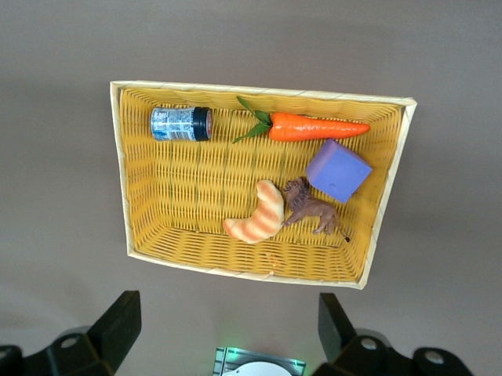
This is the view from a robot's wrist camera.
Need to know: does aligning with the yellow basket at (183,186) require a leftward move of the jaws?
Yes.

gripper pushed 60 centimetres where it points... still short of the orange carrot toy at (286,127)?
No.

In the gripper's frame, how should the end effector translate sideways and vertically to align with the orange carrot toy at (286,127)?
The sideways and vertical offset from the gripper's axis to the orange carrot toy at (286,127) is 6.0 centimetres right and 11.5 centimetres up.

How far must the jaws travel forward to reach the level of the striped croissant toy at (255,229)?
About 32.0 centimetres along the axis.

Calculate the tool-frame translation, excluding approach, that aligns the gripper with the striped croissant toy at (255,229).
Move the gripper 1.8 centimetres right and 4.1 centimetres down.

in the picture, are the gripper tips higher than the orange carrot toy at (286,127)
No.

